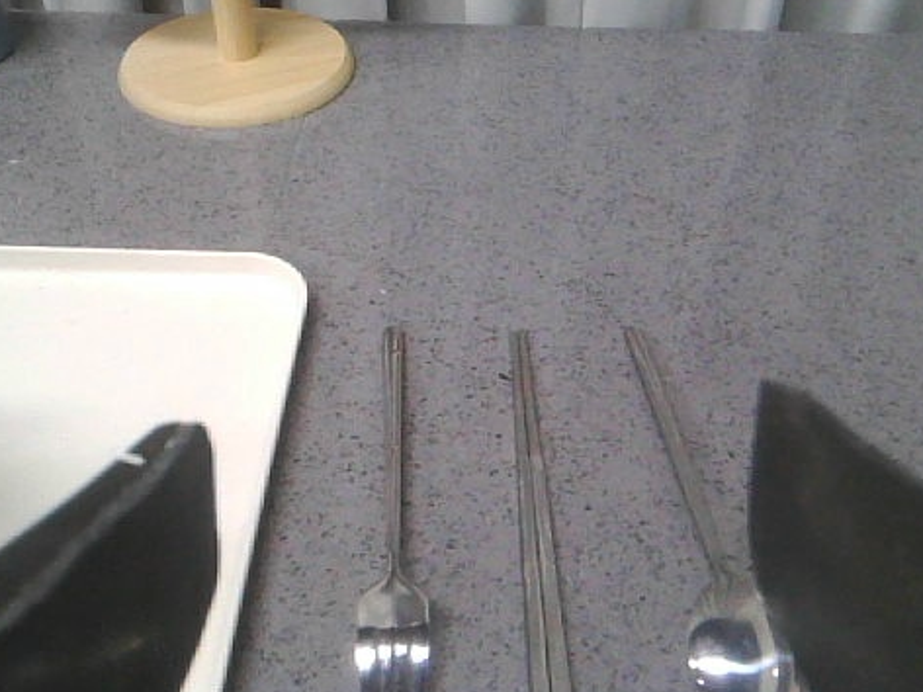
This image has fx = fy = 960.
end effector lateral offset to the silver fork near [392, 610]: 3 cm left
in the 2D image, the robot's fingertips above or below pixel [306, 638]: above
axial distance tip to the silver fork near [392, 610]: 17 cm
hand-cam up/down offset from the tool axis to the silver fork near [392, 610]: 17 cm down
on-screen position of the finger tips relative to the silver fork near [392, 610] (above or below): above
